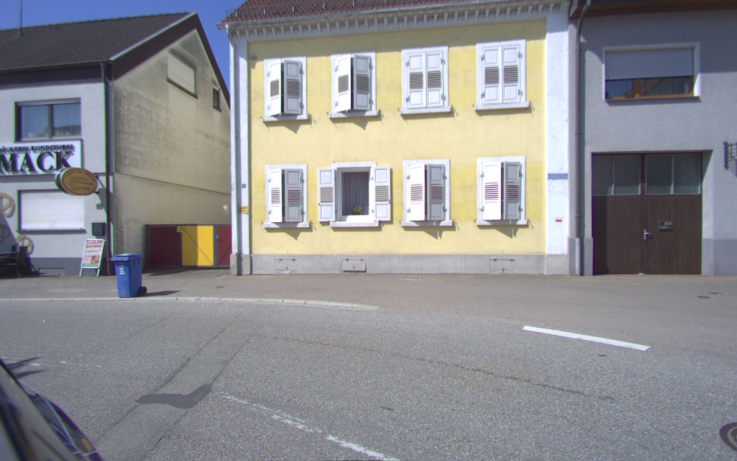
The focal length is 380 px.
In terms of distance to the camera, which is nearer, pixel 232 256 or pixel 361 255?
pixel 361 255

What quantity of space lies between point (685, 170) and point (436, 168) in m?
6.99

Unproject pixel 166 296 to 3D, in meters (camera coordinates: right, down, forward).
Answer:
(-4.49, 1.50, 8.76)

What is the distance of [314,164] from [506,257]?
5.94 meters

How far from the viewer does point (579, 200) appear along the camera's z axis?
32.4ft

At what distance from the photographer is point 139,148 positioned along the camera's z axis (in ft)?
42.7

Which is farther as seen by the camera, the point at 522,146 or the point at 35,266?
the point at 35,266

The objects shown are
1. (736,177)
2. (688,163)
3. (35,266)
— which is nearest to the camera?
(736,177)

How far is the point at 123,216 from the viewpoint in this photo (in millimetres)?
12320

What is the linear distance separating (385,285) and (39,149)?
38.8ft

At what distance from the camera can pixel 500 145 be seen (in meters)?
10.5

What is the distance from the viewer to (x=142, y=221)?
13197 millimetres

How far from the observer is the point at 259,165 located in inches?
450

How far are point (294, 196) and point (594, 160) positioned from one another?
27.0 feet

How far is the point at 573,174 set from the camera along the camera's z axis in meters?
10.1

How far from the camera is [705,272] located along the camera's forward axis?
9970 millimetres

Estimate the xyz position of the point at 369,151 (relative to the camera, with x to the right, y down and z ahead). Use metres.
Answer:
(0.20, -2.15, 10.99)

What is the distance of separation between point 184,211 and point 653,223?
15993mm

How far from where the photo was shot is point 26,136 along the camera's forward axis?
12.9m

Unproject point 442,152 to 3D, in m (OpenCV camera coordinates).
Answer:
(2.20, -2.08, 10.66)

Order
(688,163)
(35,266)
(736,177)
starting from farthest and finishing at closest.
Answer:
(35,266) → (688,163) → (736,177)

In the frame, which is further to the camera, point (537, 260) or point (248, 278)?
point (248, 278)

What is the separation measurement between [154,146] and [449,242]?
35.6 feet
